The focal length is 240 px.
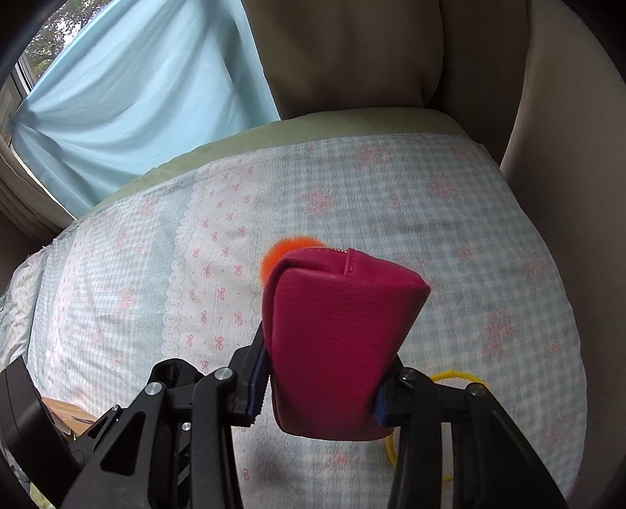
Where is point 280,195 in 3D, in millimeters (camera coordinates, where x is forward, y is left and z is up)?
(323, 46, 99)

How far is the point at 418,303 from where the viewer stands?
0.075 m

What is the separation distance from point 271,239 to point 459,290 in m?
0.225

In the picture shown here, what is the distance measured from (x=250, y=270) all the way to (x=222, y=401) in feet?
0.716

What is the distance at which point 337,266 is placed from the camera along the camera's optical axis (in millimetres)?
81

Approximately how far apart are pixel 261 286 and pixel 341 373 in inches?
7.65

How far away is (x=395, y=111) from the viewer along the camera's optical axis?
0.382 m

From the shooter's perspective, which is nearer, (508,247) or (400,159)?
(508,247)

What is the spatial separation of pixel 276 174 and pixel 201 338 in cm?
25.6

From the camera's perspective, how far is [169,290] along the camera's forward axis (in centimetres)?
29.4

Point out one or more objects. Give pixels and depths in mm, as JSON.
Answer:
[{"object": "pink pouch", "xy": [337, 333], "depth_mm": 80}]

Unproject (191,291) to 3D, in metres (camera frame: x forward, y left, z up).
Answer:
(0.284, 0.160, -0.033)

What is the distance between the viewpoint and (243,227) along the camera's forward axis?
12.21 inches

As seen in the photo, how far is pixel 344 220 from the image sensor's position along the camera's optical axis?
11.04 inches

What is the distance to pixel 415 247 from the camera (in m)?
0.246

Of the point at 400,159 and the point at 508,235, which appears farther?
the point at 400,159

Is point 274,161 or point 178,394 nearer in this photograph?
point 178,394

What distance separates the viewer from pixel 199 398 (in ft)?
0.210
